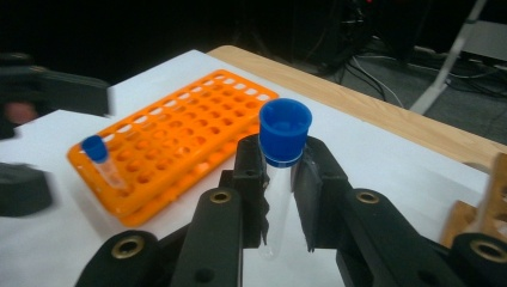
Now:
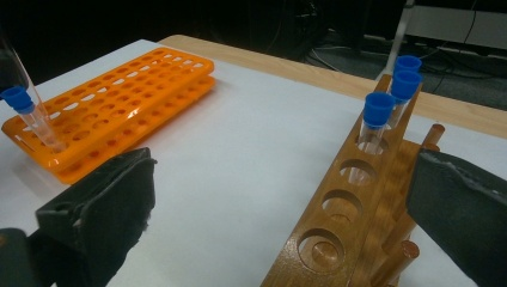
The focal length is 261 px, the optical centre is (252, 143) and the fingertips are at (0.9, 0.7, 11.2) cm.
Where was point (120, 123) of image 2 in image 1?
[186, 165]
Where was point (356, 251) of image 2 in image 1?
out of view
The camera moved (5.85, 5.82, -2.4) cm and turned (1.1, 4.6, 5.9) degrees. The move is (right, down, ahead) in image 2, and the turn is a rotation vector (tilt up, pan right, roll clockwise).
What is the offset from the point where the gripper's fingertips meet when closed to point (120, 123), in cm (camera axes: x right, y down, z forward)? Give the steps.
In image 1: (186, 165)
Lens distortion: small
Without the rotation = (186, 165) rotated by (-1.1, -4.6, -5.9) degrees = (166, 179)
Parallax in y = 179 - 123 = 56 px
Pixels from centre = 179 - 143 = 36 px
Depth = (focal length * move down - pixels from centre * move ahead) / parallax = (261 * 5.82 - 36 * (-2.4)) / 56 = (1519.02 - (-86.4)) / 56 = 1605.42 / 56 = 28.7 cm
Right of the camera ≈ -14.7 cm
Down from the camera ≈ -2.1 cm
From the fingertips = (right, down, depth) - fingertips = (-14.7, -2.1, 28.7) - (0.9, 0.7, 11.2) = (-15.6, -2.8, 17.5) cm
Between the fingers? no
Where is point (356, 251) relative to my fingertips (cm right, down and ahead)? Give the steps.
In image 1: out of view, so can't triangulate
Depth by eye ≈ 13.0 cm
Right of the camera = (x - centre x) * depth / focal length = (356 - 252) * 13.0 / 261 = 5.2 cm
Down from the camera = (y - centre y) * depth / focal length = (251 - 143) * 13.0 / 261 = 5.4 cm
From the fingertips = (right, down, depth) - fingertips = (5.2, 5.4, 13.0) - (0.9, 0.7, 11.2) = (4.3, 4.7, 1.8) cm
Between the fingers? no
